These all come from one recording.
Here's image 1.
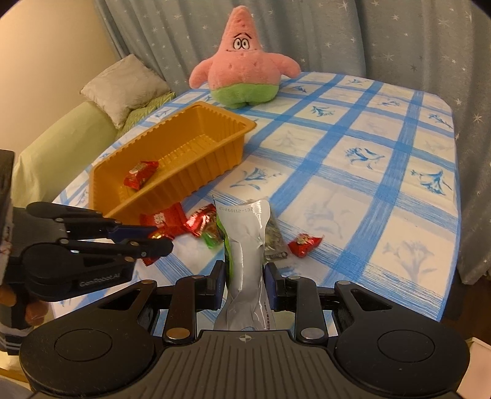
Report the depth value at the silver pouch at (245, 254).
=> Around 137mm
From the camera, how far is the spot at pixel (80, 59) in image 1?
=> Around 1007mm
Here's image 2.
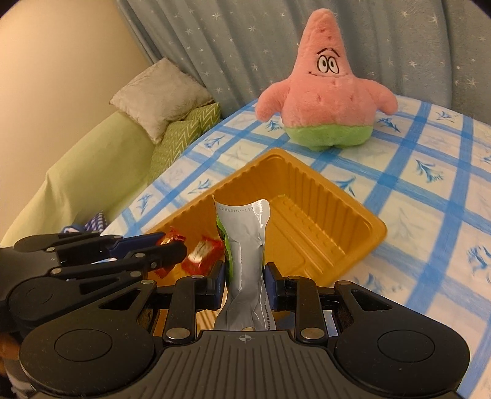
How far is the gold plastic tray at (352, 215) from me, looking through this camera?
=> Around 225mm
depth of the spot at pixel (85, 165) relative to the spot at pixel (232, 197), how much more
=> Around 677mm
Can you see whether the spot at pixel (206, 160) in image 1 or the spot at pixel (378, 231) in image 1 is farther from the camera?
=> The spot at pixel (206, 160) in image 1
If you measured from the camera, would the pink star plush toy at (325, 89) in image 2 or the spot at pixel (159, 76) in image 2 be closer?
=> The pink star plush toy at (325, 89) in image 2
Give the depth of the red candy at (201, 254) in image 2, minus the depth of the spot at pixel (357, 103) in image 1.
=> -105mm
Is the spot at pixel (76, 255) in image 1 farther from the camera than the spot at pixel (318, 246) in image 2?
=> No
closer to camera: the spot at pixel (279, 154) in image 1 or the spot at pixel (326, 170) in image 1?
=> The spot at pixel (326, 170) in image 1
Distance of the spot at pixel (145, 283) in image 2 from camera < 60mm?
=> No
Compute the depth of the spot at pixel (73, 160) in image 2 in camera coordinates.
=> Around 983mm
